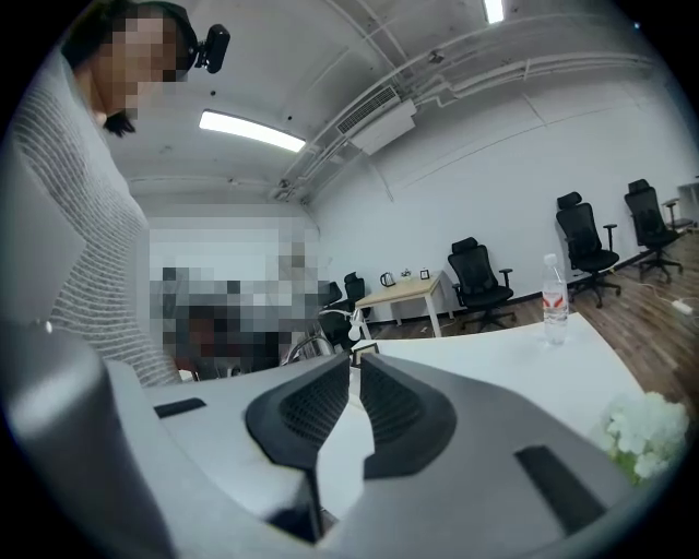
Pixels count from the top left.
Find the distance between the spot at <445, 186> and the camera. Roughly 195.9 cm.
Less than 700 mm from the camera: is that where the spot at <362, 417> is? Yes.
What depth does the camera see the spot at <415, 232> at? Roughly 234.4 cm.
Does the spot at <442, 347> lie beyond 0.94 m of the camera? No.
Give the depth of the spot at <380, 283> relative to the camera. Roughly 285.6 cm.
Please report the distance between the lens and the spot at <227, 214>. Roughly 218.6 cm.
